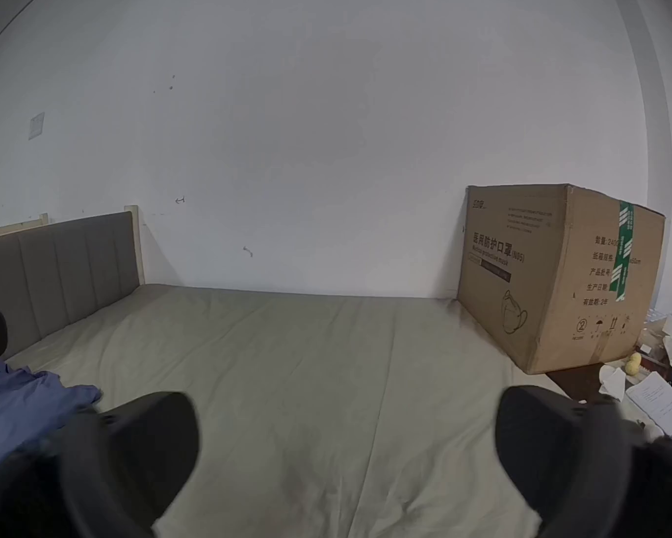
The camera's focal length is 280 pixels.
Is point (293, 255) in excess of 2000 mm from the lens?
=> Nope.
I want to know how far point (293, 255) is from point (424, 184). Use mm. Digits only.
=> 623
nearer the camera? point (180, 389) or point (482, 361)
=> point (180, 389)
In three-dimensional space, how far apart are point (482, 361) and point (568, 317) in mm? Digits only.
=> 265
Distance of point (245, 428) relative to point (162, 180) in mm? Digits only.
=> 1146
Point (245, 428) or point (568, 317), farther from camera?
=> point (568, 317)
